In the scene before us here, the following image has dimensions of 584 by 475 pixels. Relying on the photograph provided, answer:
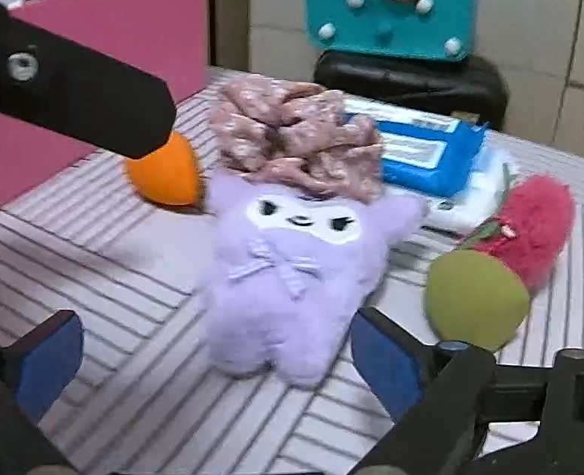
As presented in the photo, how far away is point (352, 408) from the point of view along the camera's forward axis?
20.6 cm

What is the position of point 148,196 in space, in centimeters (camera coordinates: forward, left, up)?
(30.2, 8.0, 2.3)

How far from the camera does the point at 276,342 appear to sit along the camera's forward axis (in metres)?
0.207

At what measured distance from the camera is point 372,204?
26.3cm

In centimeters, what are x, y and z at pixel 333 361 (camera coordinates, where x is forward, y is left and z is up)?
(22.5, -1.8, -5.1)

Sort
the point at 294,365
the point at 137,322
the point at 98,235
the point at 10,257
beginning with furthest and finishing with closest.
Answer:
the point at 98,235 → the point at 10,257 → the point at 137,322 → the point at 294,365

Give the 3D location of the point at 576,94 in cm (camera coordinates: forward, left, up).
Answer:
(104.7, -61.6, 28.6)

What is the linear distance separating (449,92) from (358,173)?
0.733 m

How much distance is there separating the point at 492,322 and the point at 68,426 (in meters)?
0.168

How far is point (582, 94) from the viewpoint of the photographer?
3.420 feet

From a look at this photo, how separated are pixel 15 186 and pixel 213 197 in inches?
4.93

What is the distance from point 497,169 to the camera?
328 millimetres

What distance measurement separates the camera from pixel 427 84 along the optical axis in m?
0.928

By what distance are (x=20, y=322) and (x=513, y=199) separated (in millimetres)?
233

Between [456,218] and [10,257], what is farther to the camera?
[456,218]

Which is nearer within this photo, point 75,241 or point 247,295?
point 247,295

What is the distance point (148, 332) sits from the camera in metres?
0.228

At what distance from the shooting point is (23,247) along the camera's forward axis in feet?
0.877

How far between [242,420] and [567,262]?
0.676ft

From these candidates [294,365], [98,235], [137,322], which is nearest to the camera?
[294,365]

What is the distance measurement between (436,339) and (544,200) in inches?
3.22

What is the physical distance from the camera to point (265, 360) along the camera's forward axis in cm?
21.2

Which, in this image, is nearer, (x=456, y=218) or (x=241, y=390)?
(x=241, y=390)
